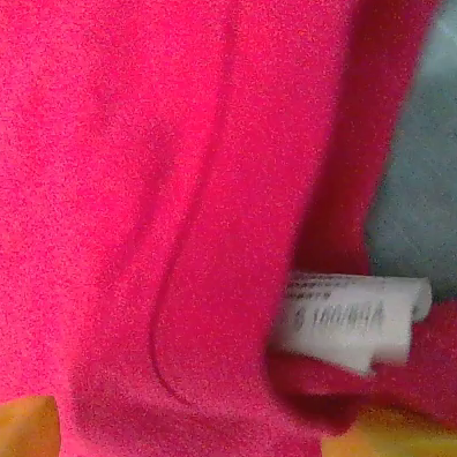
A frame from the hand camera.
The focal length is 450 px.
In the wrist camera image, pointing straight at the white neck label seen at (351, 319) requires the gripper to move up.
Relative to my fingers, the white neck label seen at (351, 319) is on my right.
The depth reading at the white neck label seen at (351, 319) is 2.7 in.
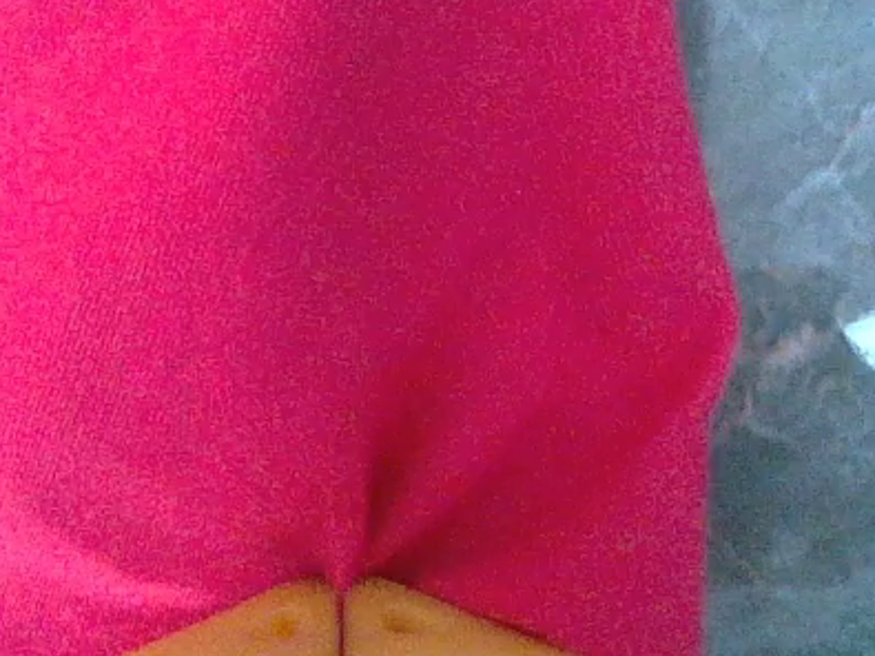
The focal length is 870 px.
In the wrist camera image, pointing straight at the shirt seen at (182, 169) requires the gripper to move up.
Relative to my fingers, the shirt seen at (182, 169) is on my left.
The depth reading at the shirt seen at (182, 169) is 3.2 in.
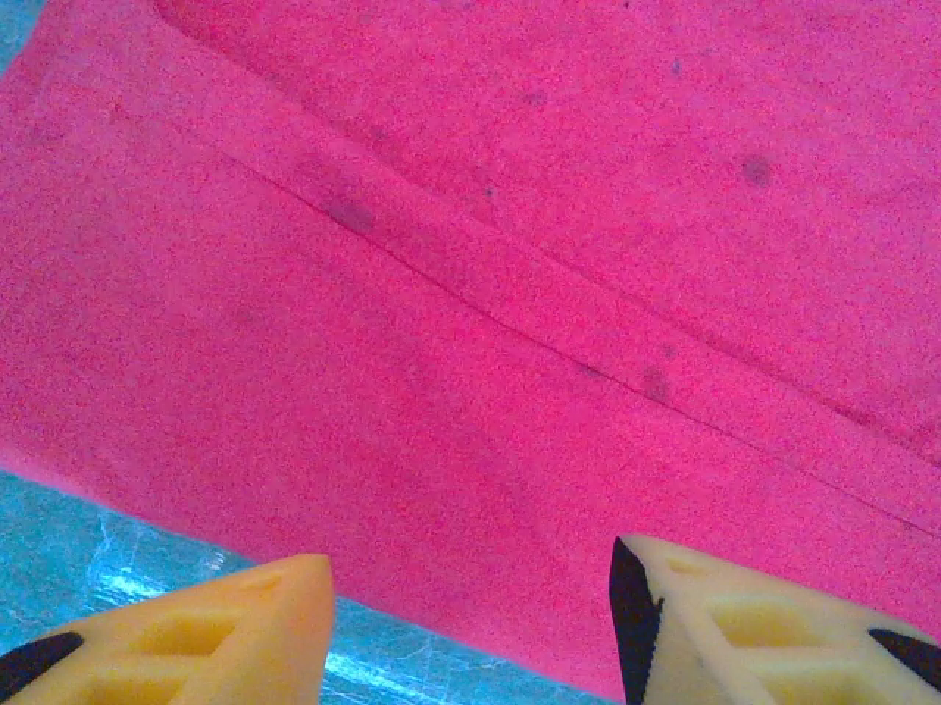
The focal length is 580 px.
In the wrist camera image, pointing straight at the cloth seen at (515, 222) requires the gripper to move up.
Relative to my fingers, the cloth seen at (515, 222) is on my right.
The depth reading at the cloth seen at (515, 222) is 7.1 in.
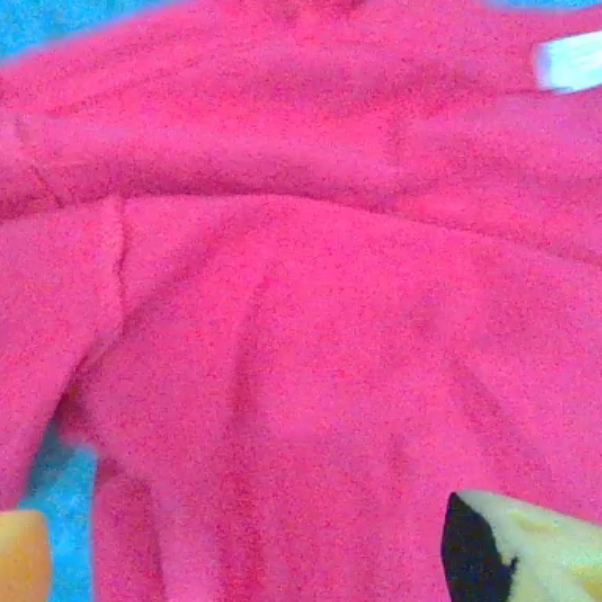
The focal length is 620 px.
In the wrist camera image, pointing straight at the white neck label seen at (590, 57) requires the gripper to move up.
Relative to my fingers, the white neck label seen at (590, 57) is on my right.
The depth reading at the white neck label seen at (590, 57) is 8.5 in.
